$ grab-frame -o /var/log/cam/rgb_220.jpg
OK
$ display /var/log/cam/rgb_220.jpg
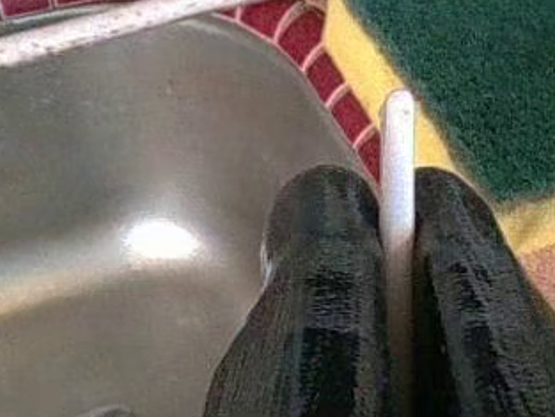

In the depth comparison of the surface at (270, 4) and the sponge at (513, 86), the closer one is the sponge at (513, 86).
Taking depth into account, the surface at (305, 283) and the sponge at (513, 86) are 13.6 centimetres apart.
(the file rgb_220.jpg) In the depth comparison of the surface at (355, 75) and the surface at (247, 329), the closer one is the surface at (247, 329).
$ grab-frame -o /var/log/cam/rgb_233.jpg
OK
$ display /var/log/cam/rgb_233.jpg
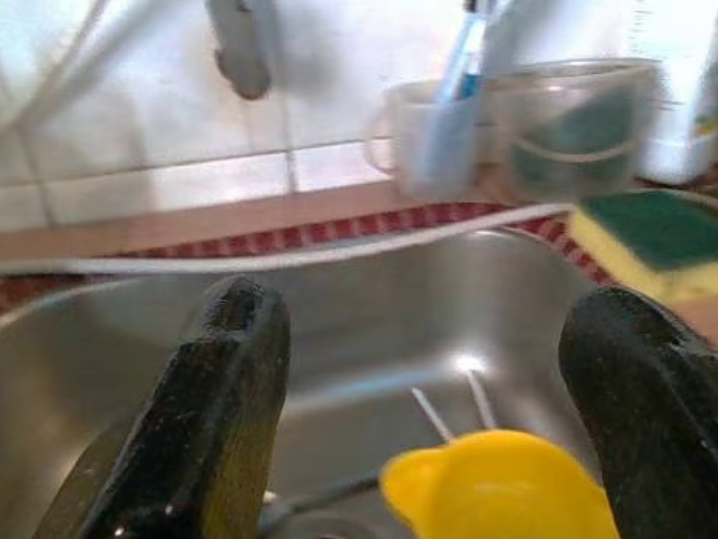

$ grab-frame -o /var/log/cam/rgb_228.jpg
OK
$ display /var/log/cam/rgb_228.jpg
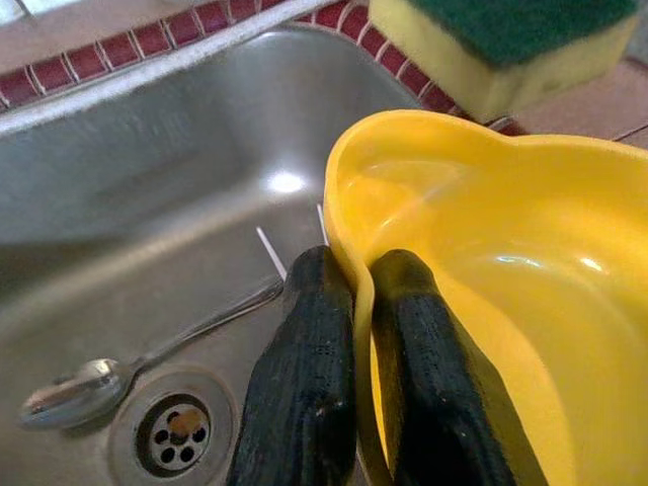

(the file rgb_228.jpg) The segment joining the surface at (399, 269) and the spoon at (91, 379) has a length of 27.2 centimetres.
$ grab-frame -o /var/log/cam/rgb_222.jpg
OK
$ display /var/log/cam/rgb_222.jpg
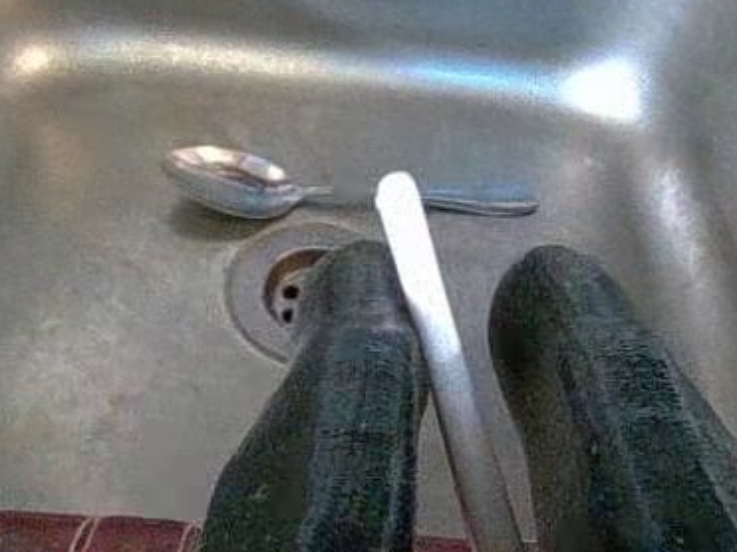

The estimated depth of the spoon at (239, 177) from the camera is 39.3 centimetres.
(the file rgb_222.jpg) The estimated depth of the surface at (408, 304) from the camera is 9.2 centimetres.
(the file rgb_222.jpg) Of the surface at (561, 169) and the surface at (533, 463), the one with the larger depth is the surface at (561, 169).
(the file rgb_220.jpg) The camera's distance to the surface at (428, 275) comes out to 7.4 centimetres.
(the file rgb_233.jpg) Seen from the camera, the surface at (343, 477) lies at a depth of 45.0 centimetres.
